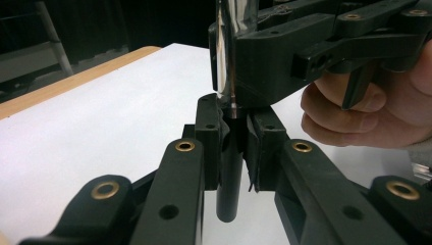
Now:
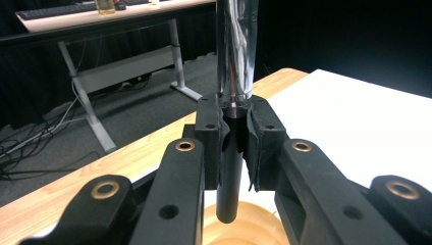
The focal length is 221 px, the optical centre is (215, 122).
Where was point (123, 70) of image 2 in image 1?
out of view
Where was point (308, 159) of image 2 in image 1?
on the gripper
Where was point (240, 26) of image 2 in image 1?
moved
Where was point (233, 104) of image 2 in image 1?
moved
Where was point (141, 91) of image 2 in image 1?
hidden
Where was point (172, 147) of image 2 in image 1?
on the gripper
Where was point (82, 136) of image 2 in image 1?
out of view
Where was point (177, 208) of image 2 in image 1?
on the gripper
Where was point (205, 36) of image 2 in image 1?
[99, 31]
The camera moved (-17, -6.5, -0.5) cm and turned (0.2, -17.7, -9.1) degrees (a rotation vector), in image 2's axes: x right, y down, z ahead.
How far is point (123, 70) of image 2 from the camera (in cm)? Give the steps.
In image 1: out of view, so can't triangulate
Depth by eye ≈ 159.1 cm
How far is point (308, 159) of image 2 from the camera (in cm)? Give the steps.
In image 1: it moves with the camera, so can't triangulate
Depth by eye ≈ 7.1 cm
